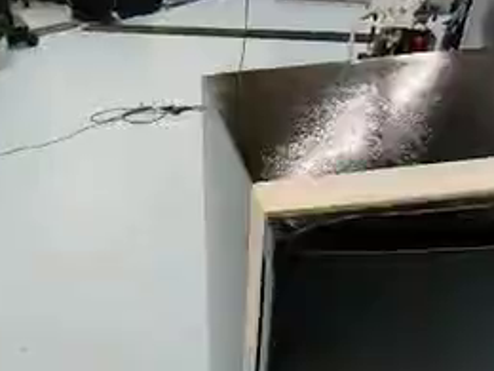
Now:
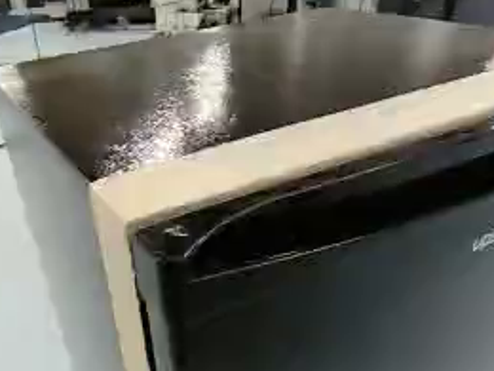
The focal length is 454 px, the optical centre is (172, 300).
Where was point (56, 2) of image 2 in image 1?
out of view
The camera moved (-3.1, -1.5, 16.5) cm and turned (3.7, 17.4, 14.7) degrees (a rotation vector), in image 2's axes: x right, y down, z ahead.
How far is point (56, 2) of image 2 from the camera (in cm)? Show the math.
In image 1: out of view, so can't triangulate
Estimated depth ≈ 657.1 cm
